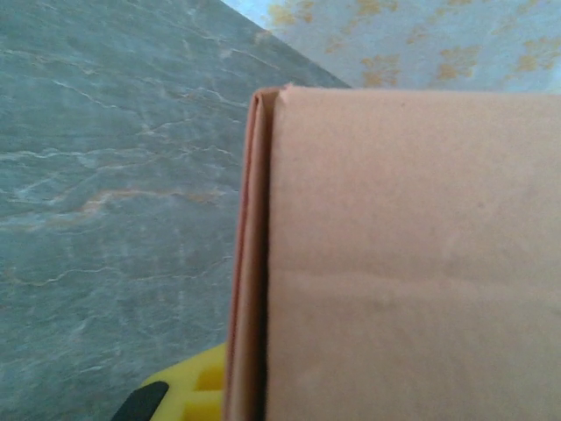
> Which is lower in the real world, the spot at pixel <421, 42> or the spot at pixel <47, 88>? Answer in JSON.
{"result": "spot at pixel <47, 88>"}
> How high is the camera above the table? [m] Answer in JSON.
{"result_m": 0.18}
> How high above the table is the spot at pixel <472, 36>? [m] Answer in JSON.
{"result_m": 0.13}
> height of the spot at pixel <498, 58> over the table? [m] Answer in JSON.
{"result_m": 0.13}
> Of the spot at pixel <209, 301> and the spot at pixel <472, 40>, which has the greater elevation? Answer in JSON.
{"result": "spot at pixel <472, 40>"}
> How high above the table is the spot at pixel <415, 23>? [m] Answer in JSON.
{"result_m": 0.10}
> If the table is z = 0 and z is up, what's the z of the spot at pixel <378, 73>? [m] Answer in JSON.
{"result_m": 0.03}
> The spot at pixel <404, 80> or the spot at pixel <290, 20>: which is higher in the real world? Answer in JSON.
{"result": "spot at pixel <404, 80>"}
